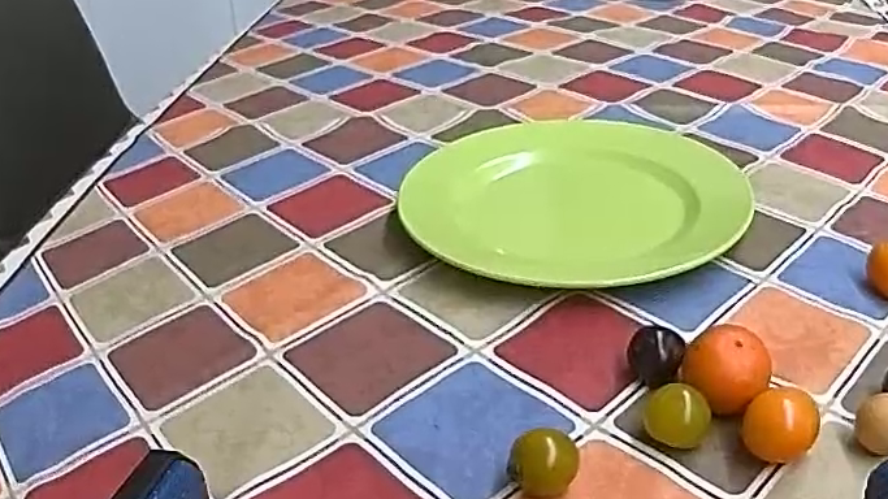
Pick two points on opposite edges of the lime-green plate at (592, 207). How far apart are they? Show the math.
Actual size ≈ 21.7 cm
Edge pixels: (398, 204), (753, 204)
Size in the image = 753 − 398 = 355 px
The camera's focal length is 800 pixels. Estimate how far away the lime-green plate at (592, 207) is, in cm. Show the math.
Distance from the camera = focal length × actual size / size in the image = 800 × 21.7 / 355 = 48.9 cm
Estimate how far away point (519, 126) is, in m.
0.588
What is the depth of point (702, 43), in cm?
84.3
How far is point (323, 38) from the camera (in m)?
0.912
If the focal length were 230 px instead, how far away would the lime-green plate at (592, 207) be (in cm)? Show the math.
Distance from the camera = focal length × actual size / size in the image = 230 × 21.7 / 355 = 14.1 cm
